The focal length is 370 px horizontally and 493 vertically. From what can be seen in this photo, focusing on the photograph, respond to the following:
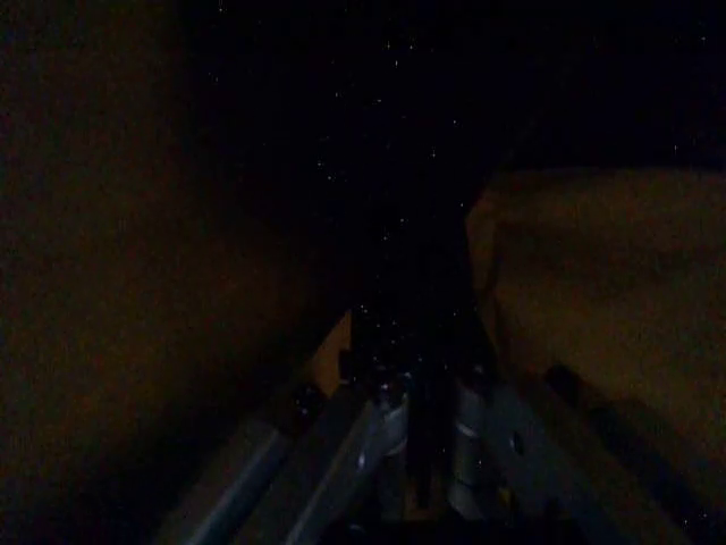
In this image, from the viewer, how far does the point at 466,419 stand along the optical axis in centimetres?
8.7

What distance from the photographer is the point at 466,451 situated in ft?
0.30

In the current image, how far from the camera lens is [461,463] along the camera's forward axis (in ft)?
0.30

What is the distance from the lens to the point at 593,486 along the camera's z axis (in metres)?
0.06

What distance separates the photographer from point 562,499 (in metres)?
0.07

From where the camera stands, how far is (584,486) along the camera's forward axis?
59 millimetres

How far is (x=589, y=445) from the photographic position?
0.07m

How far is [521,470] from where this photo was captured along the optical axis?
0.08 m

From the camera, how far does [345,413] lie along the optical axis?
7.7cm
